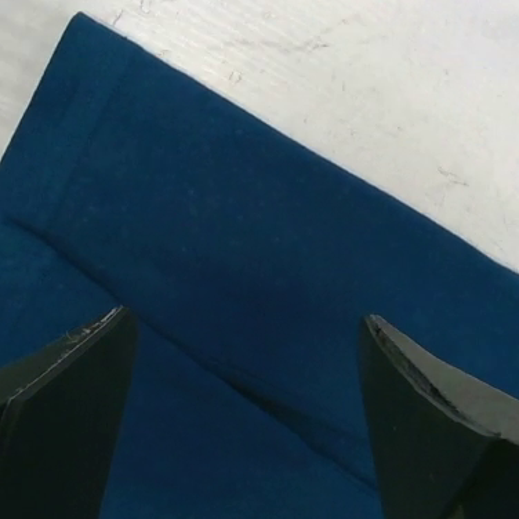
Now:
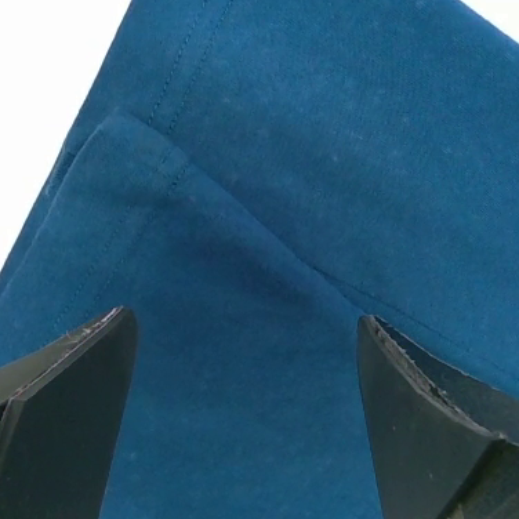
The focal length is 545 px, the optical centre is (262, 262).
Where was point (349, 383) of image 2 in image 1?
[216, 428]
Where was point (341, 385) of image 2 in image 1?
[209, 432]
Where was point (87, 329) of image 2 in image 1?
on the gripper
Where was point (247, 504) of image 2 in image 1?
out of view
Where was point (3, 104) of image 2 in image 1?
out of view
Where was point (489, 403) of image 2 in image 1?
on the gripper
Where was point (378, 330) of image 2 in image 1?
on the gripper
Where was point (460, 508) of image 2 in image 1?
on the gripper
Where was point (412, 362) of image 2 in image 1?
on the gripper
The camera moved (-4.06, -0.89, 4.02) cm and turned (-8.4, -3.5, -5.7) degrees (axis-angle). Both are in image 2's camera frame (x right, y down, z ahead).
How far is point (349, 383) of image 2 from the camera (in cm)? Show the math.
Same point in image 1: (216, 428)
Lens distortion: small
With the camera's turn undone = (216, 428) rotated by (8.4, 3.5, 5.7) degrees = (239, 340)
Shift in x = 239 - 349 = -110 px
Pixels from centre = 239 - 262 = -23 px
Depth = (focal length × move right - pixels from centre × move ahead) / shift = (545 × (-4.06) - (-23) × 4.02) / (-110) = (-2212.7 - (-92.46)) / (-110) = -2120.24 / (-110) = 19.3 cm
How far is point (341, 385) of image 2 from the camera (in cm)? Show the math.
Same point in image 1: (209, 432)
Lens distortion: small
With the camera's turn undone = (209, 432) rotated by (8.4, 3.5, 5.7) degrees = (232, 343)
Shift in x = 232 - 341 = -109 px
Pixels from centre = 232 - 262 = -30 px
Depth = (focal length × move right - pixels from centre × move ahead) / shift = (545 × (-4.06) - (-30) × 4.02) / (-109) = (-2212.7 - (-120.6)) / (-109) = -2092.1 / (-109) = 19.2 cm
